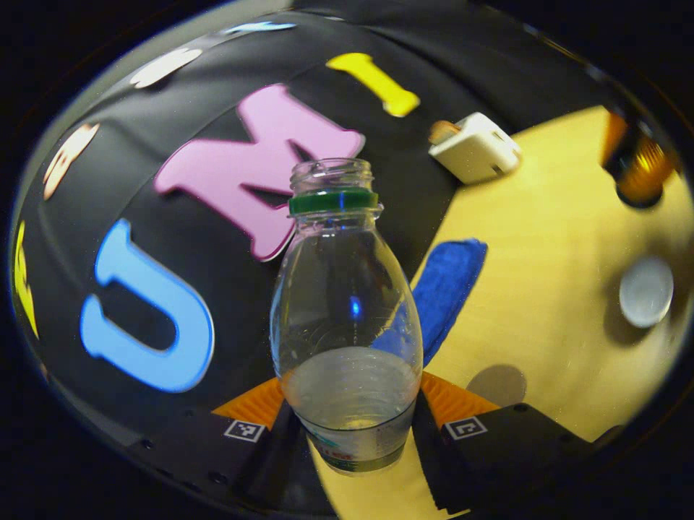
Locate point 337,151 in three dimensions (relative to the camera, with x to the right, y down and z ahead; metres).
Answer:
(-0.020, -0.248, 0.412)

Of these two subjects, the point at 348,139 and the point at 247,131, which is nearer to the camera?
the point at 247,131

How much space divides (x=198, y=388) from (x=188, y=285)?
25.2cm

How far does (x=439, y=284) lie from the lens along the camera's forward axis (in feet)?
1.437

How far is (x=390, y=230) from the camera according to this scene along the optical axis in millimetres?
474

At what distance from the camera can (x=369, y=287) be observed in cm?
7.7

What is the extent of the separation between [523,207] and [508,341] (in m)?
0.308

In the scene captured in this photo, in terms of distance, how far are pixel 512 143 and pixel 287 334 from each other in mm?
637

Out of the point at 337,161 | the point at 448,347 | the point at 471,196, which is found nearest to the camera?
the point at 337,161

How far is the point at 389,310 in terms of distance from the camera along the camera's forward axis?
7.9 cm

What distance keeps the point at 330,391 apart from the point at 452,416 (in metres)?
0.055

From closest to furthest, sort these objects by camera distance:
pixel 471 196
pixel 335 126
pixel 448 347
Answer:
1. pixel 448 347
2. pixel 335 126
3. pixel 471 196

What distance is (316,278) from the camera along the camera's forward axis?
0.078m

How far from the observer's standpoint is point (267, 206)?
37.3 cm

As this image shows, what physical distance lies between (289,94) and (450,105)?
483mm

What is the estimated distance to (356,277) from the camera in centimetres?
7.7

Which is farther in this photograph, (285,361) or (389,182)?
(389,182)

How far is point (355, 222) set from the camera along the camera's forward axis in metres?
0.080

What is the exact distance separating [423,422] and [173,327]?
16.99 inches

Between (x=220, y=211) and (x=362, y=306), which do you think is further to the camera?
(x=220, y=211)

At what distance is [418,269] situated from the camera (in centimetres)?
51.4

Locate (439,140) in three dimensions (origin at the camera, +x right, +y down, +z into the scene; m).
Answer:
(0.239, -0.354, 0.485)

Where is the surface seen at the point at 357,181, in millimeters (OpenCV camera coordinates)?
(4, -33, 79)
